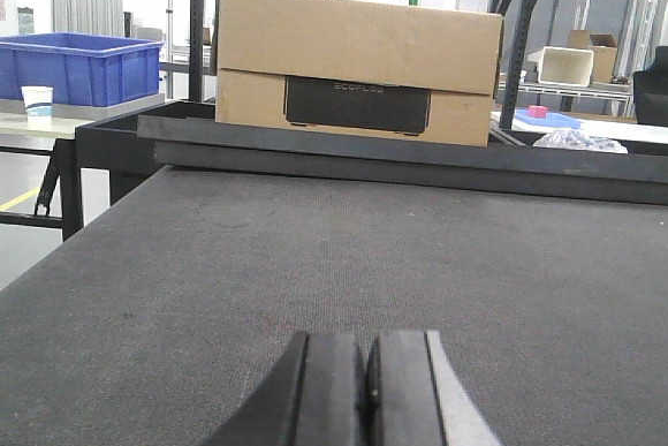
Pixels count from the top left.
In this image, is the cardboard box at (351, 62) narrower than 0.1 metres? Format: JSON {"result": false}
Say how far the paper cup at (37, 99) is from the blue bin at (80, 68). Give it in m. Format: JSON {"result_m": 0.13}
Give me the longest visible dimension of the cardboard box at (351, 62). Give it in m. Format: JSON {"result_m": 0.46}
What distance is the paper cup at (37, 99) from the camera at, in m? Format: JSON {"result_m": 1.34}
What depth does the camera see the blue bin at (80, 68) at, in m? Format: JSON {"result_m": 1.41}
